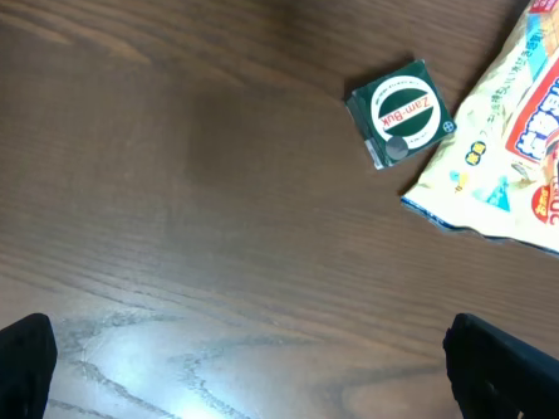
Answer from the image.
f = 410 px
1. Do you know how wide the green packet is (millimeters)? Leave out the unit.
66
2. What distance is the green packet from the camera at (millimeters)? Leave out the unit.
306
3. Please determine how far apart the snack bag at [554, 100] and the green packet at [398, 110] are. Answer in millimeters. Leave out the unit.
105
